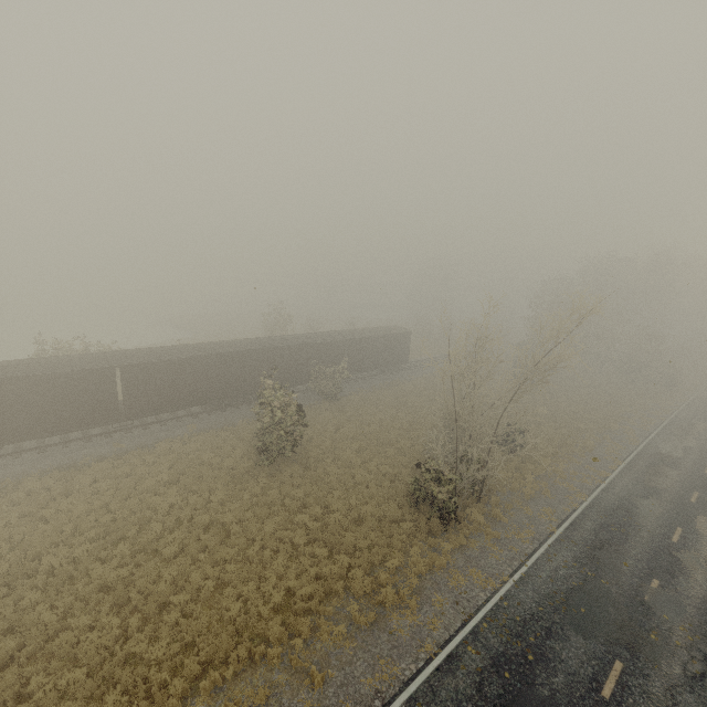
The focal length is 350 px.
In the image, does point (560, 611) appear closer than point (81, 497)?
Yes

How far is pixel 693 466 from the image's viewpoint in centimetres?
2373

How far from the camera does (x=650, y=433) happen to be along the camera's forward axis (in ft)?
95.5

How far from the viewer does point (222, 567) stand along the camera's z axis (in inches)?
553

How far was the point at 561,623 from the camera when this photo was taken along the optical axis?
1238cm

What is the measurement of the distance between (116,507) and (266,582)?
28.3ft

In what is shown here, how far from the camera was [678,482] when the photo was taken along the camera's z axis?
856 inches

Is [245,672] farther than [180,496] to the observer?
No

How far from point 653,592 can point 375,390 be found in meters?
23.6

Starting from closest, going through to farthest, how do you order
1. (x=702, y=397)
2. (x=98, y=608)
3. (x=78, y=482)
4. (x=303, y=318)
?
(x=98, y=608), (x=78, y=482), (x=702, y=397), (x=303, y=318)

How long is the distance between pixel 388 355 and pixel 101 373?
24.6 m

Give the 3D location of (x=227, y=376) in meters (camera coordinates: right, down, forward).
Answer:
(-9.16, 1.64, 25.59)

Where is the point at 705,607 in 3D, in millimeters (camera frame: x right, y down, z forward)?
(13328, 9604, 13391)

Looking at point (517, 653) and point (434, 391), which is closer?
point (517, 653)

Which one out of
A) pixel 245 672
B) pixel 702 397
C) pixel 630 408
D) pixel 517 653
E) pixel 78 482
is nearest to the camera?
pixel 245 672

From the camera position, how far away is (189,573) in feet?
45.0

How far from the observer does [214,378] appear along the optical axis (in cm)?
2503

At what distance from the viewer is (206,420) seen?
2536 centimetres

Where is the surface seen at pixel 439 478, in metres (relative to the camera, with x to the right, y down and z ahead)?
(4.21, 6.17, 17.39)

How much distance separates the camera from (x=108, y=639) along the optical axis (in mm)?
10969
